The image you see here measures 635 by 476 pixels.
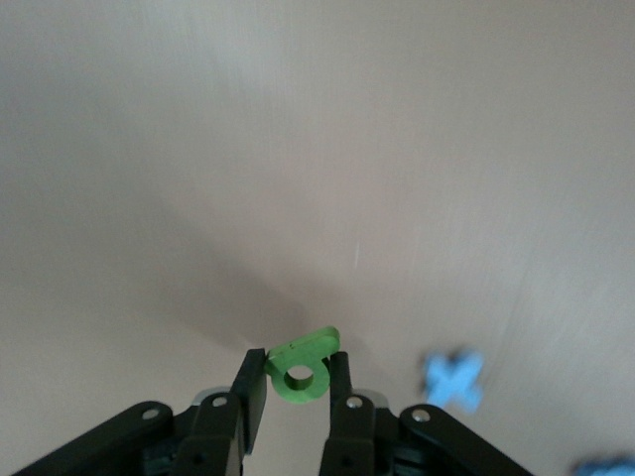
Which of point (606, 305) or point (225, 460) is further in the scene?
point (606, 305)

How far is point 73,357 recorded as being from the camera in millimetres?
184

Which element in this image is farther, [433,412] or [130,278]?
[130,278]

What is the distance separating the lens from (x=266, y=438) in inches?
7.32

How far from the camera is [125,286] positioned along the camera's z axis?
0.585 ft

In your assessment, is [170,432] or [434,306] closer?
[170,432]

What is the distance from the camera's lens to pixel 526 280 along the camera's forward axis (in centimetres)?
17.0

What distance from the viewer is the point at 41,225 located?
0.18 meters

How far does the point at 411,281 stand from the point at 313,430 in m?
0.09

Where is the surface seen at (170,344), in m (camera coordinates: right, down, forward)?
(-0.071, 0.049, 0.181)

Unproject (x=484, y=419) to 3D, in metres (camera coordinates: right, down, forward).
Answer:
(0.078, 0.084, 0.180)

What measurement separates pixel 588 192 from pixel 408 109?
0.09 metres

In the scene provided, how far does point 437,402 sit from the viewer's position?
17.9 cm

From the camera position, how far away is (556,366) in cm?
17.5

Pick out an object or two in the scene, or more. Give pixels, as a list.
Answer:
- small green letter (303, 366)

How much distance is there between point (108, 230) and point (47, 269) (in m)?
0.04

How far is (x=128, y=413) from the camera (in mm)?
111

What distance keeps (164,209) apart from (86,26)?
3.28 inches
